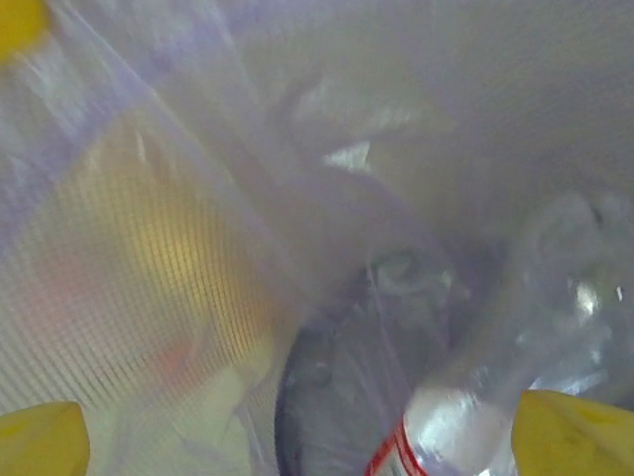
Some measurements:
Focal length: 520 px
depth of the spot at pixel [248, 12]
Its depth is about 0.142 meters.
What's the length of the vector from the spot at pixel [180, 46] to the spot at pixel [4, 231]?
Around 0.070 meters.
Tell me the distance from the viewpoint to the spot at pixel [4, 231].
0.137 meters or so.
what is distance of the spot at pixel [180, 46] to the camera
About 0.141 meters.
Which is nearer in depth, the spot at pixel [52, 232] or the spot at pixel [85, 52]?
The nearer one is the spot at pixel [85, 52].
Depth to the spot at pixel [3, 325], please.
I'd estimate 0.141 meters.
